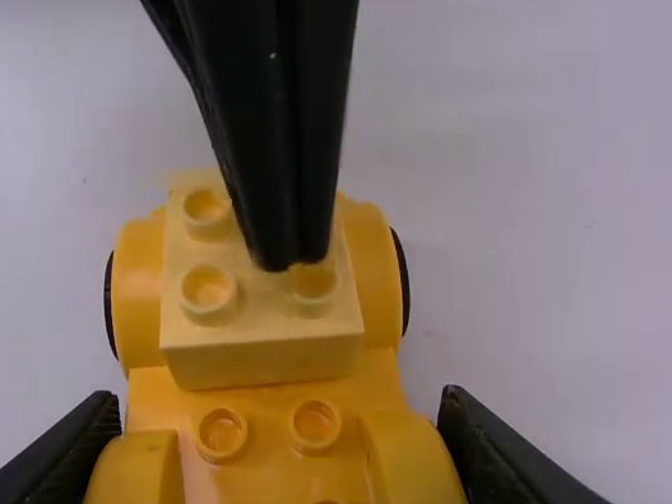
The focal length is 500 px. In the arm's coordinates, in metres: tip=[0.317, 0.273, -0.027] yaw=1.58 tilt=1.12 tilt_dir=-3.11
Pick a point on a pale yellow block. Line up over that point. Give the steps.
Pale yellow block: pixel (262, 356)
Where the gripper would land: (278, 418)
Offset right in the image ≈ -0.002 m
Offset up in the image ≈ 0.004 m
Image right, in the arm's axes = (cos(yaw), sin(yaw)) = (cos(1.58), sin(1.58)) = (-0.009, 1.000)
Image up, in the arm's axes = (-sin(yaw), cos(yaw)) = (-1.000, -0.009)
Move = offset right · image right + offset up · image up = -0.002 · (-0.009, 1.000) + 0.004 · (-1.000, -0.009) = (-0.004, -0.002) m
Target = tip + move = (0.317, 0.273) + (-0.004, -0.002) = (0.313, 0.271) m
Length of the move = √((-0.004)² + (-0.002)²) = 0.004 m
Lined up before the move (within 0.02 m)? 0.004 < 0.02, so yes
